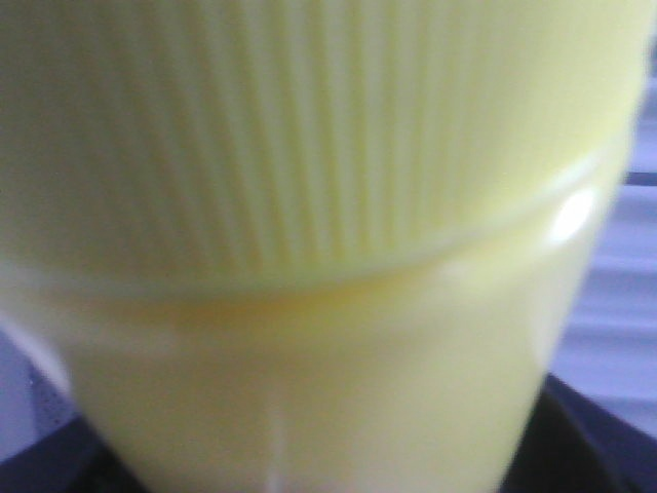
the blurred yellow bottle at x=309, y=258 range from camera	5.2 centimeters
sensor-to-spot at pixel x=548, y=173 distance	8.0 centimeters
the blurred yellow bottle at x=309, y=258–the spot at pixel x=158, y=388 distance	1.9 centimeters
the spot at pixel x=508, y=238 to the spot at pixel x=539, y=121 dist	1.6 centimeters
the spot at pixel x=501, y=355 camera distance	6.0 centimeters
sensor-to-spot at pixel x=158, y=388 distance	4.9 centimeters
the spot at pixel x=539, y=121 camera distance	6.8 centimeters
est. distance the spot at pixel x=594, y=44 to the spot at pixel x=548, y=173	2.0 centimeters
